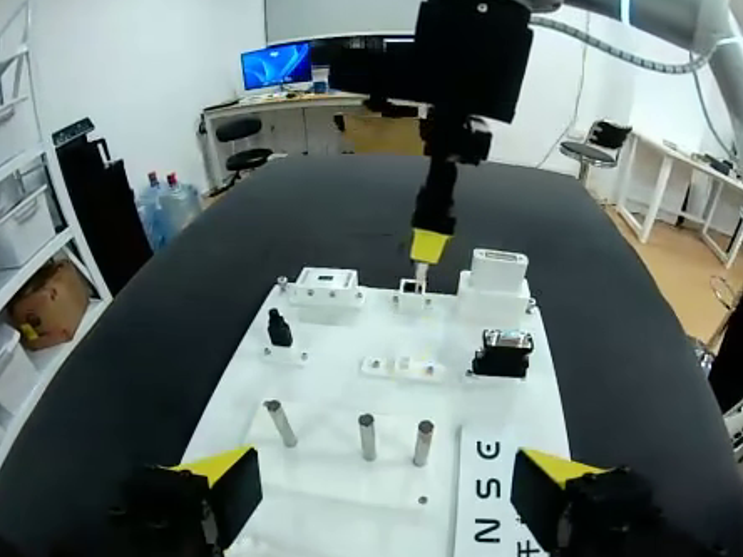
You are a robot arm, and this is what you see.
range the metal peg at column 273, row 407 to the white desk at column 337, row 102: 2.347 m.
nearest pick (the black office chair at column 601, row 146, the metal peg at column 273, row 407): The metal peg.
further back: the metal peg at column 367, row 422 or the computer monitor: The computer monitor.
